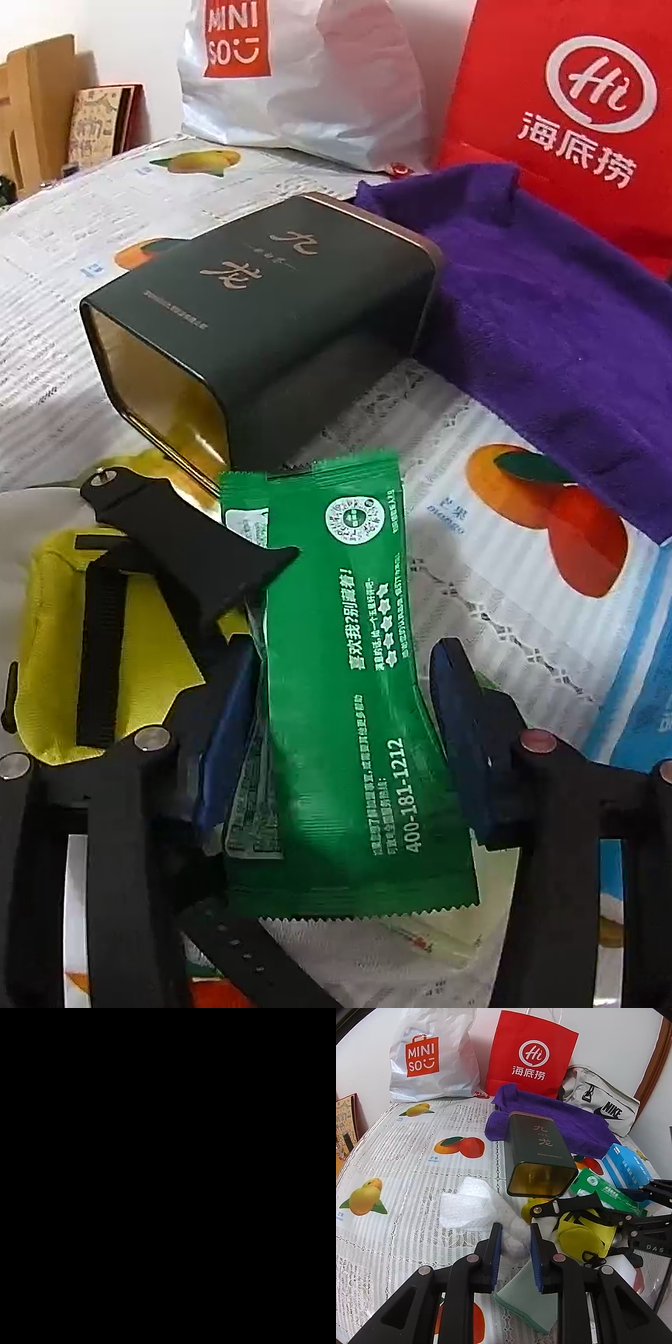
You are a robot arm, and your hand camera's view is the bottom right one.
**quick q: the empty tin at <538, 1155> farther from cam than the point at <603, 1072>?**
No

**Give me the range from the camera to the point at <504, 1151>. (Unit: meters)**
Depth: 0.266 m.

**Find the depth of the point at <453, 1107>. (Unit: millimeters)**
It's roughly 344 mm from the lens.

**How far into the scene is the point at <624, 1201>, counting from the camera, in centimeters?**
Approximately 16.9 cm.

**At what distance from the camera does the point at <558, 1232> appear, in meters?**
Estimated at 0.159 m.

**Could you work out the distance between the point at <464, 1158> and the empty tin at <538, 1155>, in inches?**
4.6 in

